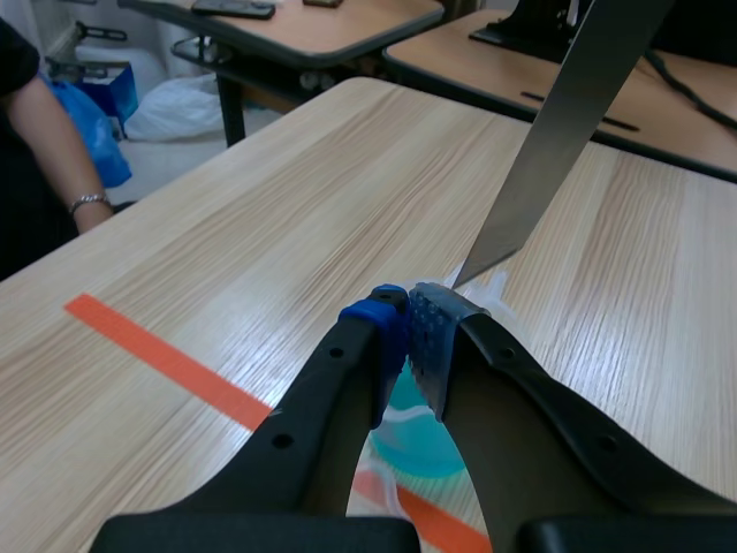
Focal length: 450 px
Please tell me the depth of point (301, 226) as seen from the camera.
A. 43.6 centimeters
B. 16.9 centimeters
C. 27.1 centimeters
A.
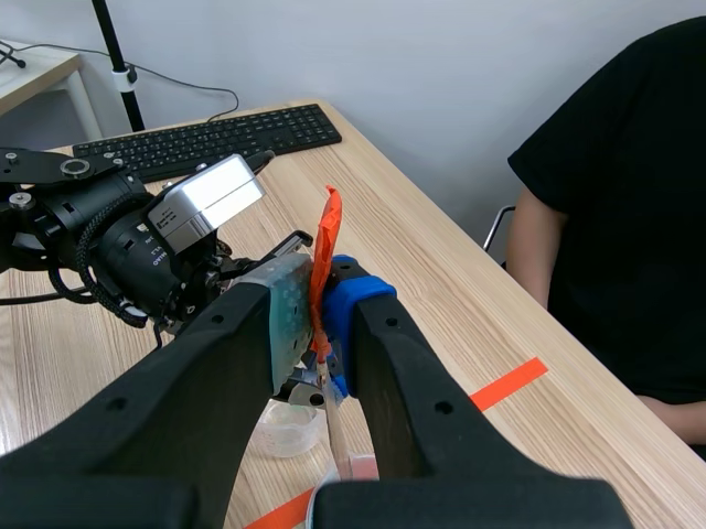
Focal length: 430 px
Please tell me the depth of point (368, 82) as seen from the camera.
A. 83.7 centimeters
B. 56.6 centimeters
A.
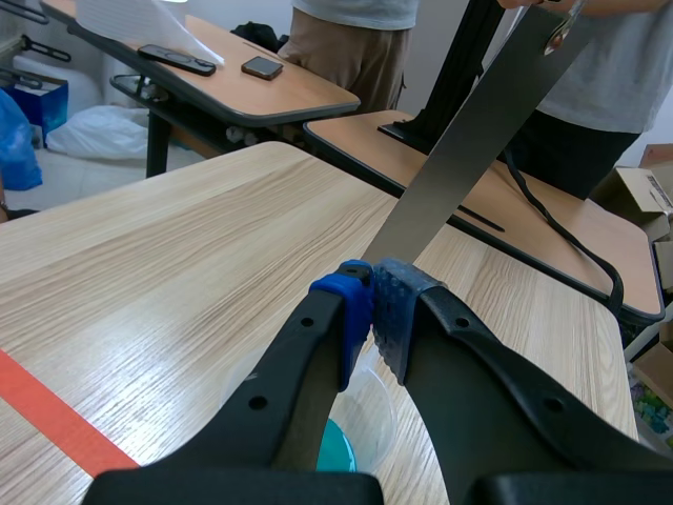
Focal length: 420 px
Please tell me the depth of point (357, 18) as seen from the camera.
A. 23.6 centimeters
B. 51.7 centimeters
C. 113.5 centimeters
C.
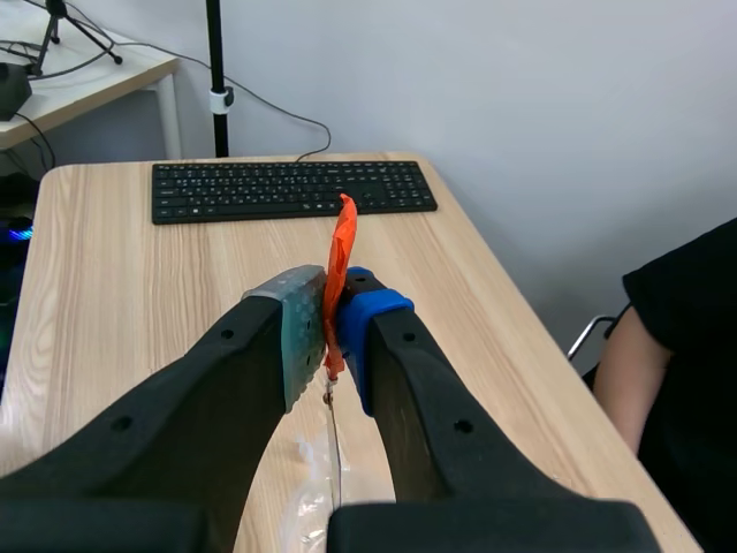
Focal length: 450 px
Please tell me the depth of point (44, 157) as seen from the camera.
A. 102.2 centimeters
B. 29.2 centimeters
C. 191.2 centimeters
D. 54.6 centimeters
A.
